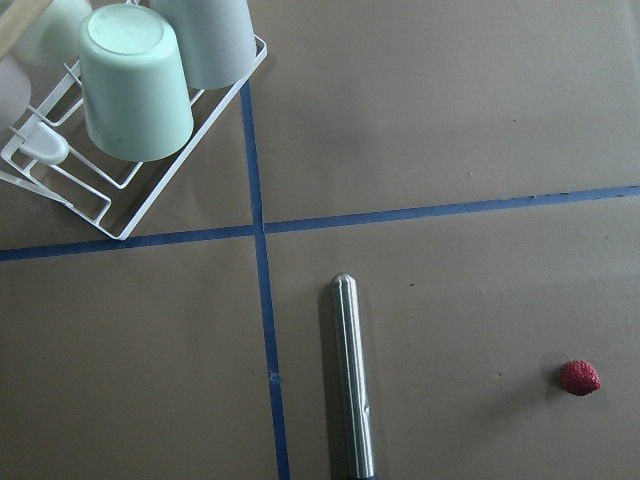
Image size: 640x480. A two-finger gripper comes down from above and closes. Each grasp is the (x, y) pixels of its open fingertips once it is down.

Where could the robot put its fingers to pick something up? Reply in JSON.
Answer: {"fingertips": [[559, 400], [588, 354]]}

